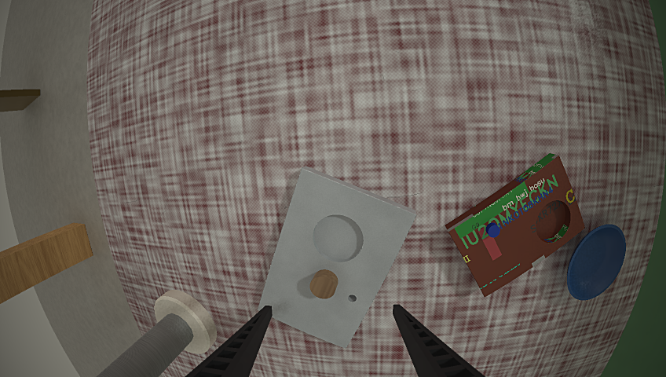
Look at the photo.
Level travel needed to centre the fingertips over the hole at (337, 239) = 0.016 m
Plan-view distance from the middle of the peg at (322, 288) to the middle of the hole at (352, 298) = 0.029 m
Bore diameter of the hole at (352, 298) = 0.008 m
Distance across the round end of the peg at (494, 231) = 0.010 m
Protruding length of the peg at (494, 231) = 0.006 m
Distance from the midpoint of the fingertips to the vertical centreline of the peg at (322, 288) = 0.039 m
